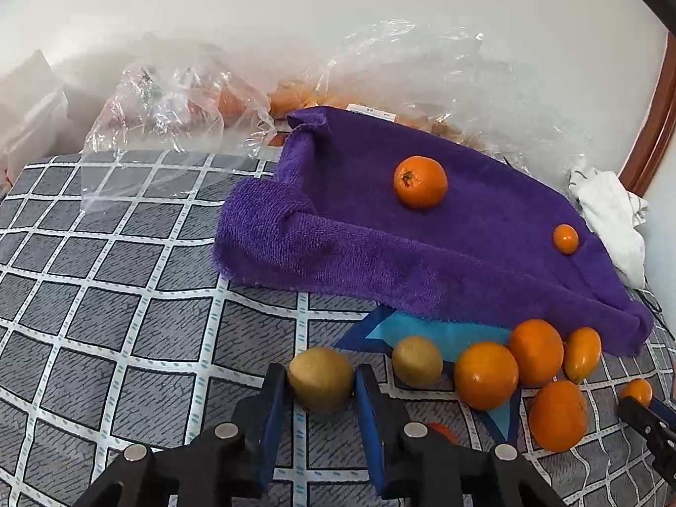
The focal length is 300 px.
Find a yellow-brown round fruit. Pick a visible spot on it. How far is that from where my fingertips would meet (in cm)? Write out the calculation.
Where the fingertips would meet: at (319, 375), depth ≈ 13.1 cm
Yellow-brown round fruit: at (416, 357), depth ≈ 12.6 cm
Ahead = object depth − fingertip depth = 12.6 − 13.1 = -0.5 cm
Right of the fingertips ≈ 4.2 cm
Down from the fingertips ≈ -0.8 cm
Straight-line distance = √(ahead² + right² + down²) = √((-0.5)² + 4.2² + (-0.8)²) = 4.3 cm
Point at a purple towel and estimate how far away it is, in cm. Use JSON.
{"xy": [330, 228], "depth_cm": 13.7}
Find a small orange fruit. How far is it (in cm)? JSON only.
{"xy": [559, 408], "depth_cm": 11.0}
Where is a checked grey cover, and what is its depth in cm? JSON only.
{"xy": [95, 332], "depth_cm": 11.9}
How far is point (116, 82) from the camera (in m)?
0.31
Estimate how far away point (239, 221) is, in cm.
13.7
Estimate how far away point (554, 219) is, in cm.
28.4
